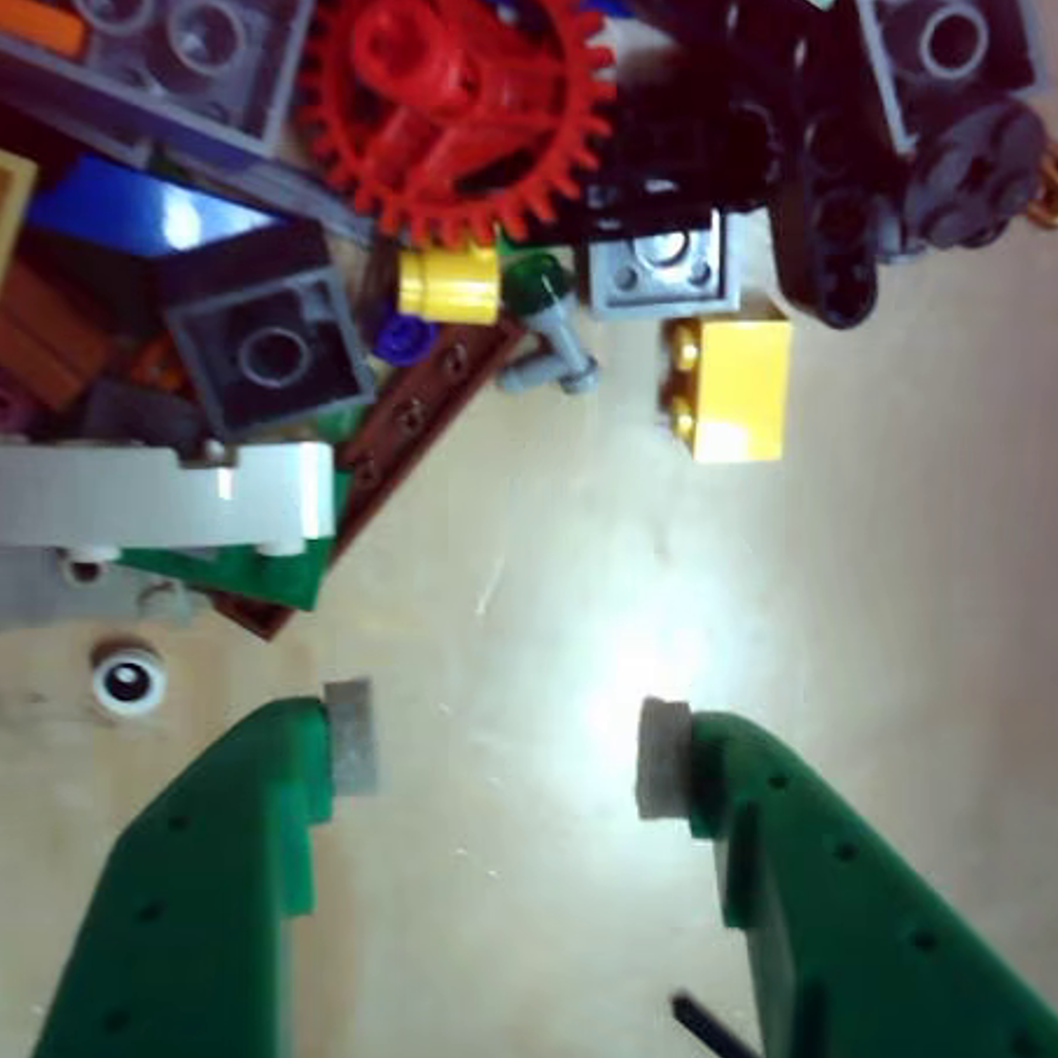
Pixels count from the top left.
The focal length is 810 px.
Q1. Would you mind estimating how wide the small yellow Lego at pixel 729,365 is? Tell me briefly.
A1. Roughly 1.6 cm.

